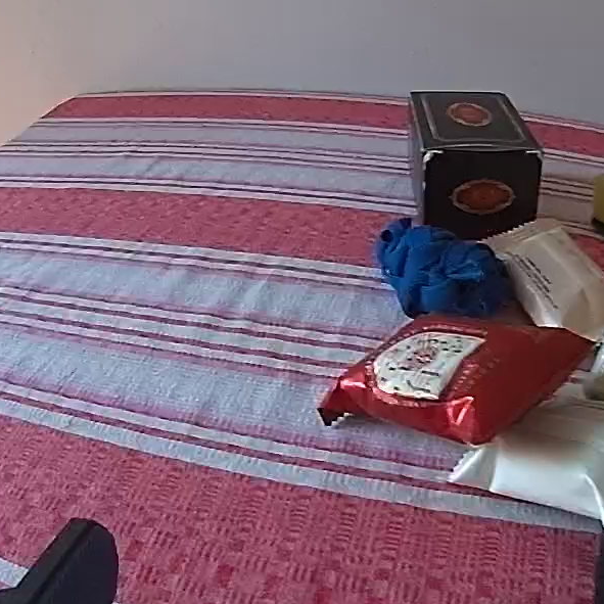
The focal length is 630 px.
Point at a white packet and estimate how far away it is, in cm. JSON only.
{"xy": [601, 464], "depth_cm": 14.2}
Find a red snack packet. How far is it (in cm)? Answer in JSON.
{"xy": [453, 379], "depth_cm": 16.2}
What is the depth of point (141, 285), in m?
0.264
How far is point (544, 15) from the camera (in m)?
0.406
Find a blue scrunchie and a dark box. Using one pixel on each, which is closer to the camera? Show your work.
Blue scrunchie: at (437, 267), depth ≈ 23.4 cm
Dark box: at (475, 163), depth ≈ 26.8 cm
Compare the depths: 23.4 < 26.8
Closer to the camera: blue scrunchie
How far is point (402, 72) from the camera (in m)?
0.456
